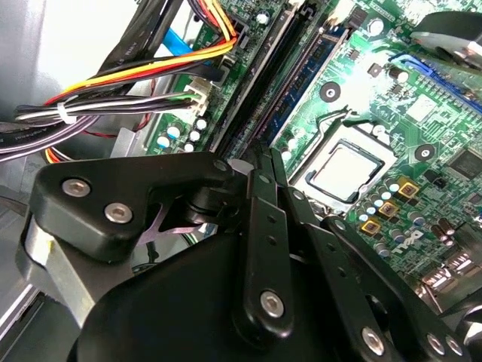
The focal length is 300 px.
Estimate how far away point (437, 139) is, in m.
0.184
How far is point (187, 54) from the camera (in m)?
0.126
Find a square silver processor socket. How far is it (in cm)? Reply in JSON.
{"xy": [347, 162], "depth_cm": 19.0}
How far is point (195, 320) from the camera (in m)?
0.062
